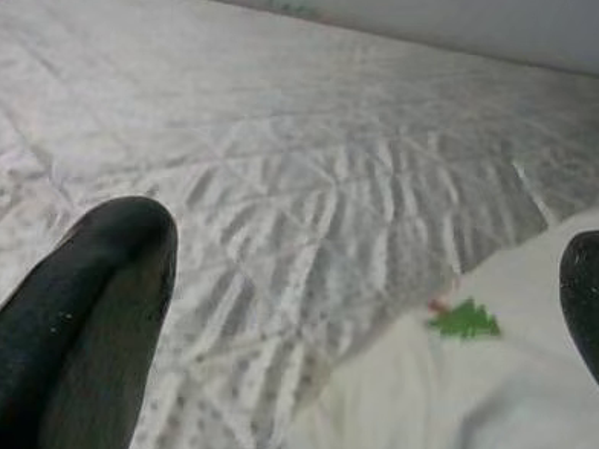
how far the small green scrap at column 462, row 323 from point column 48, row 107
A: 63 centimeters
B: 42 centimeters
A
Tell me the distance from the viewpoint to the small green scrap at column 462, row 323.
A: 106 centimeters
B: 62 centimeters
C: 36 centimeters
C
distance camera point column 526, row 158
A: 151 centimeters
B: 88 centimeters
B
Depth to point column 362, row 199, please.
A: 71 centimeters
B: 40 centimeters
A
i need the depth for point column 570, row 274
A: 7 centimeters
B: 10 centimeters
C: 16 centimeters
B
